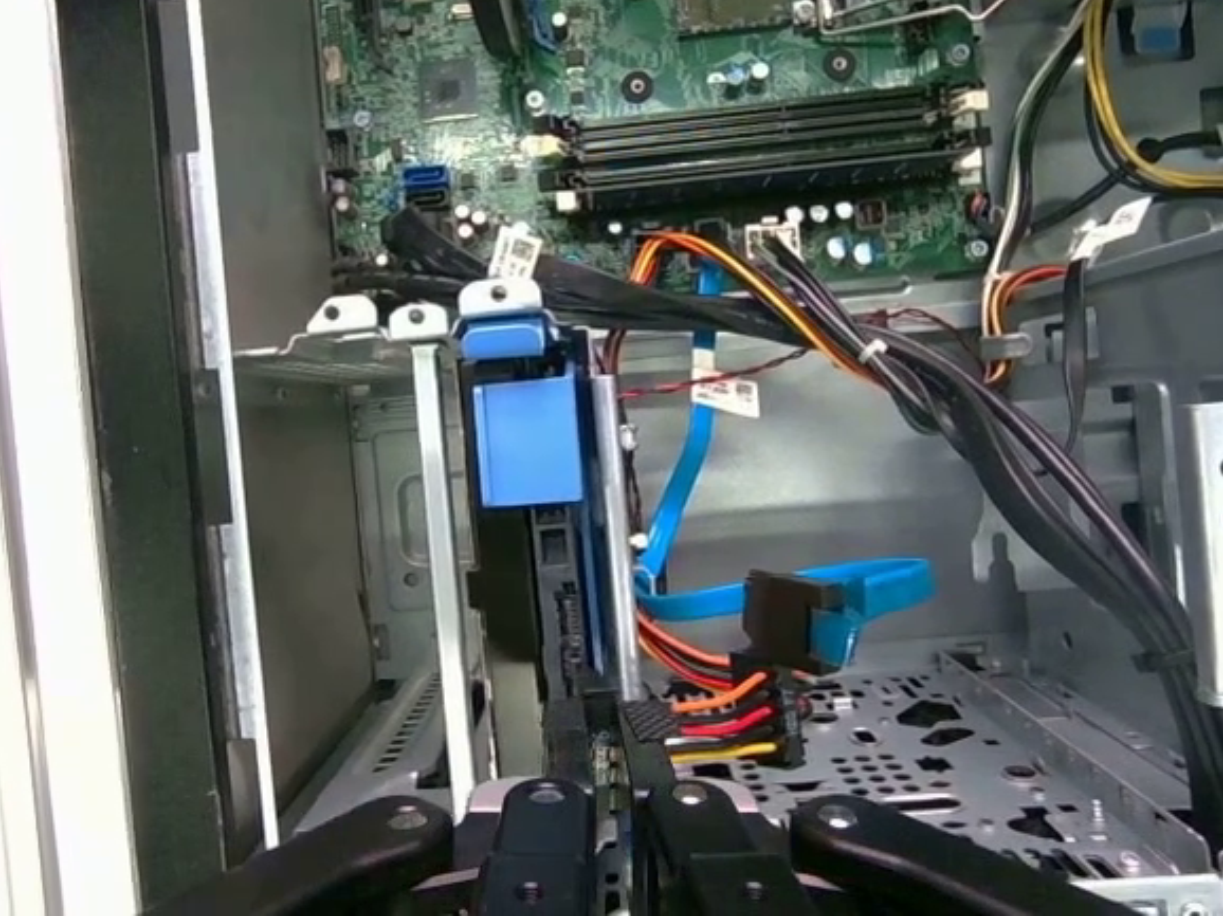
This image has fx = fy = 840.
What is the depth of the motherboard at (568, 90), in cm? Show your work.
Real size ~ 23.9 cm
Opposite edges: (324, 90), (978, 90)
Apparent size = 978 - 324 = 654 px
Depth = focal length * real size / apparent size = 840 * 23.9 / 654 = 30.7 cm
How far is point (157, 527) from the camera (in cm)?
16.6
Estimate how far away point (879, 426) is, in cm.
32.8
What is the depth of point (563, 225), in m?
0.314
